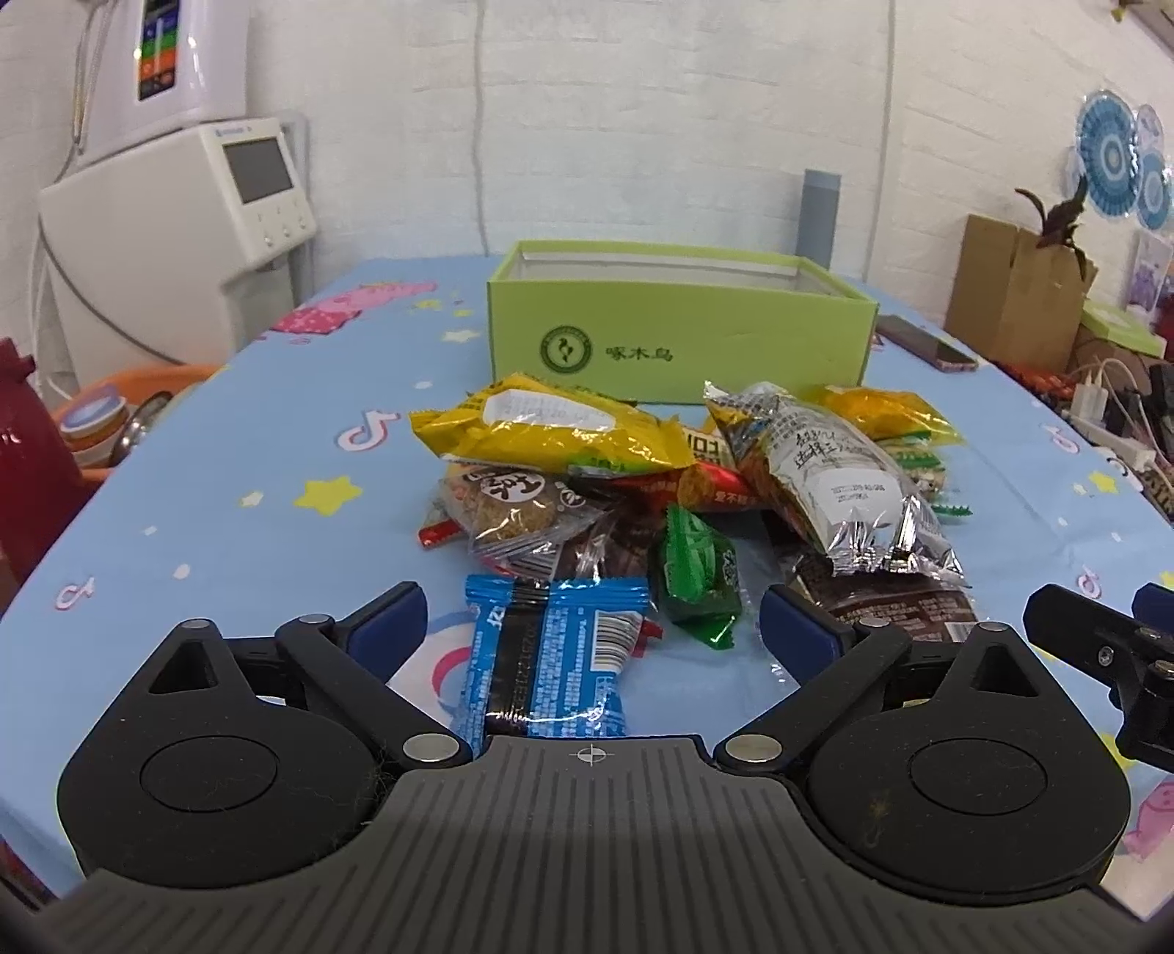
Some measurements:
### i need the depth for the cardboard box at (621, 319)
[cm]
The depth is 36.4 cm.

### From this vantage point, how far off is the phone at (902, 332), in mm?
Estimated at 579 mm.

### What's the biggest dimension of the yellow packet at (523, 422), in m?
It's about 0.110 m long.

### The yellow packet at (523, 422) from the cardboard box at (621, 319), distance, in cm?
~16.7 cm

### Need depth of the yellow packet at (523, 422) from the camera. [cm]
That's 22.5 cm.

